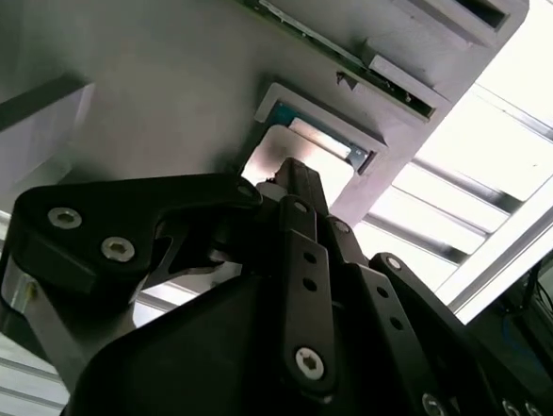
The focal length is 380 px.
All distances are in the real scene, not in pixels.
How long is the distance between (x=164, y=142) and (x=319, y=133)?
7.3 cm

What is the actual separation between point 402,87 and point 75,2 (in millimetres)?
131

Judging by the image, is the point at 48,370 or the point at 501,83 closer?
the point at 501,83

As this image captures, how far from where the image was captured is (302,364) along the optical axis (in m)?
0.062

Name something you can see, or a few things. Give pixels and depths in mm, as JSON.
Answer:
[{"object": "cpu", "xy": [269, 159], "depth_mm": 162}]

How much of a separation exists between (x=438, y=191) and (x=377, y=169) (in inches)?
1.54

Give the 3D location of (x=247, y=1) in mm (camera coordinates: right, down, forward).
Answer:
(-10, -70, 125)

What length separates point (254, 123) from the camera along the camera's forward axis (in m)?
0.169

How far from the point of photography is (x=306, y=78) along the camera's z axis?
0.518 ft

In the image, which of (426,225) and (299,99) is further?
(426,225)

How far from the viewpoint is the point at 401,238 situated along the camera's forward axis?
209mm

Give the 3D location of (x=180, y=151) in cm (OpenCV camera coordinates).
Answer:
(-4.6, -2.7, 17.7)

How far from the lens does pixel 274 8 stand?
0.136 m

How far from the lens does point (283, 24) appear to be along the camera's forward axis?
0.128m

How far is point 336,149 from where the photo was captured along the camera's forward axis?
16.0cm

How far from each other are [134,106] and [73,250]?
0.115 metres

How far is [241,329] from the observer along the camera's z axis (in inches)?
2.86

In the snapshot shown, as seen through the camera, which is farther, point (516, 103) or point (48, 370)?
point (48, 370)
